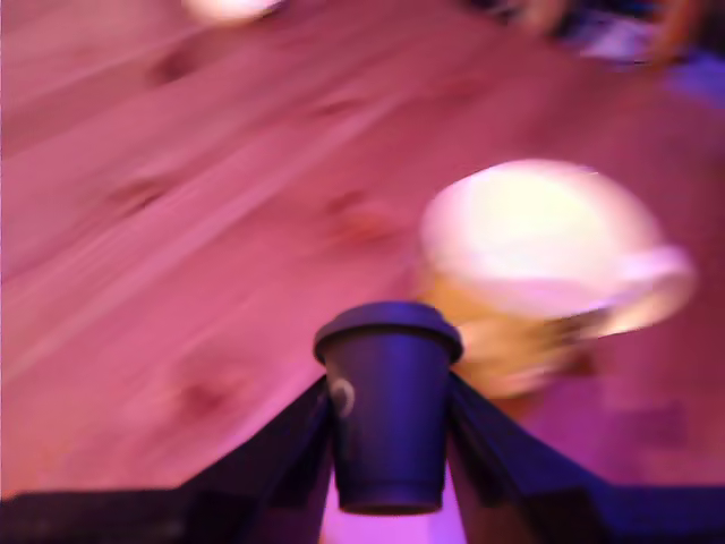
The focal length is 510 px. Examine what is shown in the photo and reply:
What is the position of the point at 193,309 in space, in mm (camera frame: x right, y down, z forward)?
(-84, 19, 260)

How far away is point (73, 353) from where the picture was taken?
0.778ft

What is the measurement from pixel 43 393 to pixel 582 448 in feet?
0.79

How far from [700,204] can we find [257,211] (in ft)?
1.01

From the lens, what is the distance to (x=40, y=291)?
10.09 inches

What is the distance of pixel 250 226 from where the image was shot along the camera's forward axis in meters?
0.30

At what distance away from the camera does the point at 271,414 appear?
0.751ft

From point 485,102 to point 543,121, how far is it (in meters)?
0.05

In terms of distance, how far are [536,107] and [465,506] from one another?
0.39 metres

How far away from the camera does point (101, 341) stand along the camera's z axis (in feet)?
0.80

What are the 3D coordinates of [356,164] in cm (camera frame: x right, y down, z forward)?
(-0.3, -7.4, 35.2)

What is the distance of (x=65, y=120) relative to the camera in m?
0.34

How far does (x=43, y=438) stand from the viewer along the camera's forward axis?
21.1 cm

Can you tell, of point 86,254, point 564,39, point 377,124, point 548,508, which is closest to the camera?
point 548,508

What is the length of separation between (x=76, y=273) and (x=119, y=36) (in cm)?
25.7

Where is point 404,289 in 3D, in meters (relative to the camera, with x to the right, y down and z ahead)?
(0.024, 0.010, 0.284)

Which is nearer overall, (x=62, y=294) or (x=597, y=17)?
(x=62, y=294)

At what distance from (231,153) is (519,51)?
12.26 inches

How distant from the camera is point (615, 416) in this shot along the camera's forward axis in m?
0.25

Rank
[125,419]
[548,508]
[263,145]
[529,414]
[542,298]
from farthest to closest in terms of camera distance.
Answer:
[263,145]
[529,414]
[125,419]
[542,298]
[548,508]

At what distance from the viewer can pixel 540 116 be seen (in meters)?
0.42

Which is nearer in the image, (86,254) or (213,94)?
(86,254)

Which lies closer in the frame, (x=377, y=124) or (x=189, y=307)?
(x=189, y=307)
